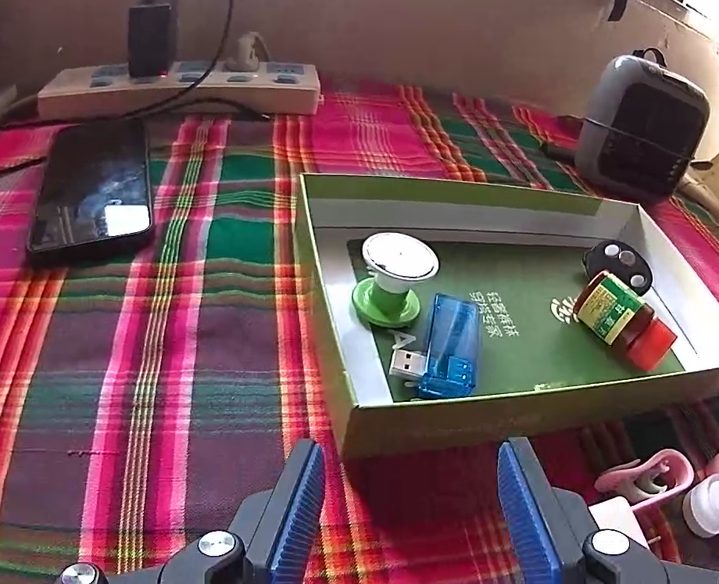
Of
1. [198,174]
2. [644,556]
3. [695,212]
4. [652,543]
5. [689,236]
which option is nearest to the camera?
[644,556]

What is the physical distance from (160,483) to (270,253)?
0.133 m

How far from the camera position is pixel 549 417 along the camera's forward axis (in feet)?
0.592

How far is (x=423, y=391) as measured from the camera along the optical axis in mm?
188

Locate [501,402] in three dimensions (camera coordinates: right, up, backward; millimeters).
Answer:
(49, -38, -160)

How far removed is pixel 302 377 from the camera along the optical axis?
19.6 centimetres

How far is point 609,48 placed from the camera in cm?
48.6

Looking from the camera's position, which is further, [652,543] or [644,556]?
[652,543]

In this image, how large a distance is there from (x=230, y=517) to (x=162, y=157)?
0.837 ft

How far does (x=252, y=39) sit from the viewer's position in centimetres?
40.2

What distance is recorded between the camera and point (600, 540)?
0.223ft

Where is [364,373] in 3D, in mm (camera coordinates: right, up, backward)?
(2, -34, -200)

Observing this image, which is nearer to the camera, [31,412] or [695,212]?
[31,412]

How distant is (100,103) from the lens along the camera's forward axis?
0.342 meters

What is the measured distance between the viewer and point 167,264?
23.1 cm

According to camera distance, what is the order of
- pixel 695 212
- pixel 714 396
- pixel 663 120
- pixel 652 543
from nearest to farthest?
pixel 652 543
pixel 714 396
pixel 663 120
pixel 695 212

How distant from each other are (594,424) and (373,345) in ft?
0.361

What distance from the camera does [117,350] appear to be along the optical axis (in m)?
0.190

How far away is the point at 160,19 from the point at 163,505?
1.211 ft

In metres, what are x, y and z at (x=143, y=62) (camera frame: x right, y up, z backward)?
(-0.190, 0.200, -0.354)

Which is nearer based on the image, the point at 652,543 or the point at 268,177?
the point at 652,543

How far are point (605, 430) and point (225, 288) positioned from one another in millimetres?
193

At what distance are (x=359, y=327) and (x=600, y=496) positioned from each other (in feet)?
0.434
